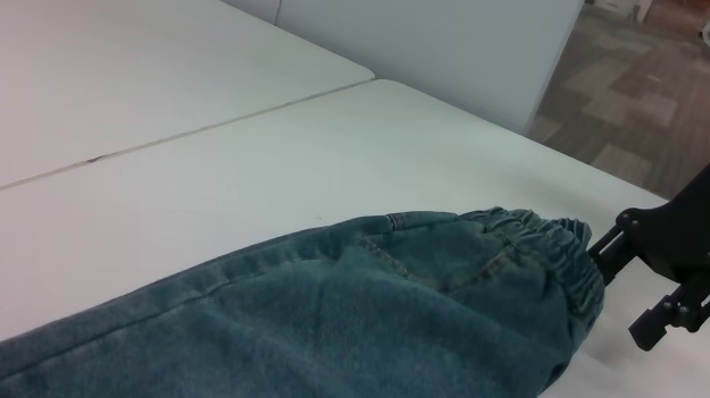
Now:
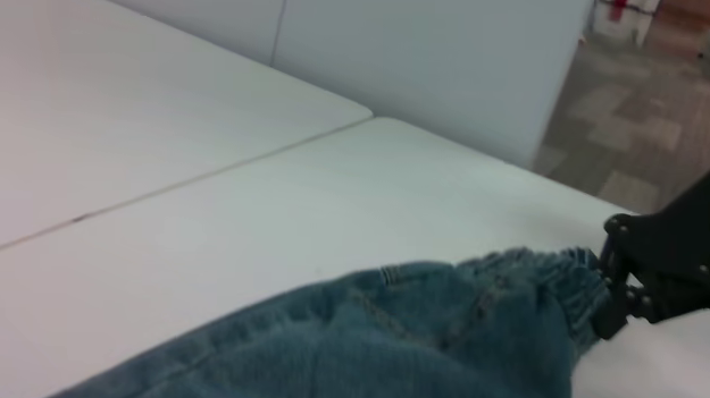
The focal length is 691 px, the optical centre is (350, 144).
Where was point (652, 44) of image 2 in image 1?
[653, 21]
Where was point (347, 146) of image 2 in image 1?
[350, 104]
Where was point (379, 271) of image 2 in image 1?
[387, 218]
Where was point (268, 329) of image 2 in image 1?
[278, 264]
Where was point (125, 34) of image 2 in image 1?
out of view
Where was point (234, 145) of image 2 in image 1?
[241, 98]
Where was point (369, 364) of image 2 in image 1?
[371, 300]
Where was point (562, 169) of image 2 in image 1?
[557, 141]
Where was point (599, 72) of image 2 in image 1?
[598, 46]
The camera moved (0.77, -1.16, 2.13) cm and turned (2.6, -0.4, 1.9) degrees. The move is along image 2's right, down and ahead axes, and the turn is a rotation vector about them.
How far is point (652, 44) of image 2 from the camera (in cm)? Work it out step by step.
In image 1: (653, 21)
Lens distortion: small
With the camera's turn undone = (653, 21) rotated by (-2.6, 0.4, -1.9) degrees = (653, 43)
Disparity in x = 653 − 652 = 1 px, too small to triangulate
Estimated depth ≈ 501.7 cm
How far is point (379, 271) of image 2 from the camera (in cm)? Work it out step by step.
In image 1: (387, 218)
Lens distortion: small
With the camera's turn undone = (387, 218) rotated by (-2.6, 0.4, -1.9) degrees = (395, 249)
Disparity in y = 249 − 271 = -22 px
Pixels from centre = 249 − 144 = 105 px
Depth = (focal length × move down − pixels from centre × move ahead) / disparity = (691 × (-1.16) − 105 × 2.13) / (-22) = (-801.56 − 223.65) / (-22) = -1025.21 / (-22) = 46.6 cm
